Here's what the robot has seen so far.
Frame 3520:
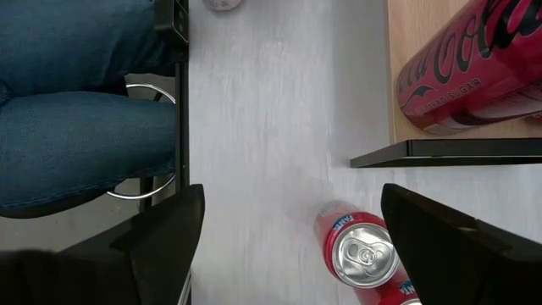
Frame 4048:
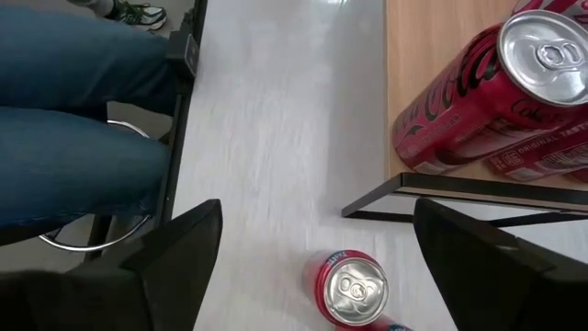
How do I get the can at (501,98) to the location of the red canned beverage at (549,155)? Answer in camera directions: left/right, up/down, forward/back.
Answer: 7 cm right / 3 cm down / 5 cm forward
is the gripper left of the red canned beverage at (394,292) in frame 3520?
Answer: yes
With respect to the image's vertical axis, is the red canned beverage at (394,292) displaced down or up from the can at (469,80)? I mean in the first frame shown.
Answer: down
